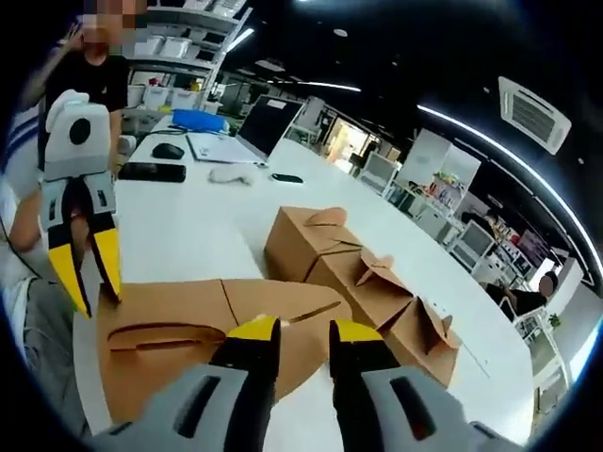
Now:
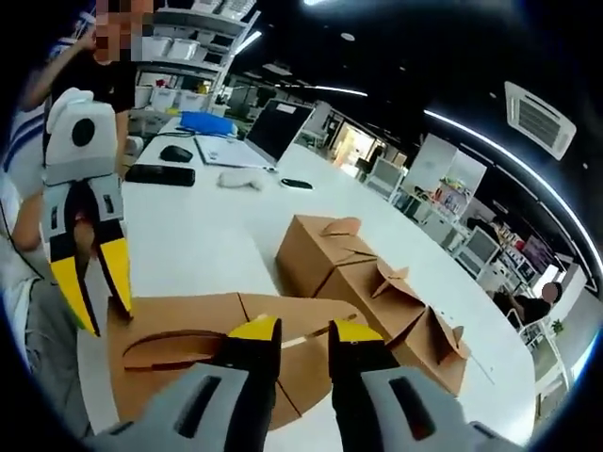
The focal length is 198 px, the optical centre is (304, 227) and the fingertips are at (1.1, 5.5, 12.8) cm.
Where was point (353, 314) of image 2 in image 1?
[338, 302]
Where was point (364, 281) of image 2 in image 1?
[349, 270]
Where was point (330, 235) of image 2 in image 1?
[315, 226]
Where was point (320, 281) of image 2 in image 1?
[306, 270]
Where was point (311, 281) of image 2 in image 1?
[297, 271]
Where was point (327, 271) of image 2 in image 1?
[312, 261]
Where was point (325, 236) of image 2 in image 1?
[310, 226]
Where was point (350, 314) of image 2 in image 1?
[334, 302]
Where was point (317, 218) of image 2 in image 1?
[303, 210]
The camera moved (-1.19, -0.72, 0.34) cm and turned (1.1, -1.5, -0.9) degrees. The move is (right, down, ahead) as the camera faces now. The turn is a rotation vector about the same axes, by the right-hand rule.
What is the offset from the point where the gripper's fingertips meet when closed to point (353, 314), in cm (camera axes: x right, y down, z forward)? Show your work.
Match in image 1: (338, 302)
Lens distortion: too large to triangulate
Depth by eye: about 14.2 cm
Right of the camera: about 3.9 cm
Down from the camera: about 6.9 cm
From the fingertips = (right, down, depth) - fingertips = (3.9, 6.9, 14.2) - (1.1, 5.5, 12.8) = (2.8, 1.4, 1.4) cm
Between the fingers? maybe
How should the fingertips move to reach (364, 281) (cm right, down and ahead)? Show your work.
Match in image 1: (349, 270)
Lens distortion: too large to triangulate
Depth by eye: about 19.8 cm
Right of the camera: about 6.3 cm
Down from the camera: about 5.7 cm
From the fingertips = (right, down, depth) - fingertips = (6.3, 5.7, 19.8) - (1.1, 5.5, 12.8) = (5.2, 0.2, 7.0) cm
Between the fingers? no
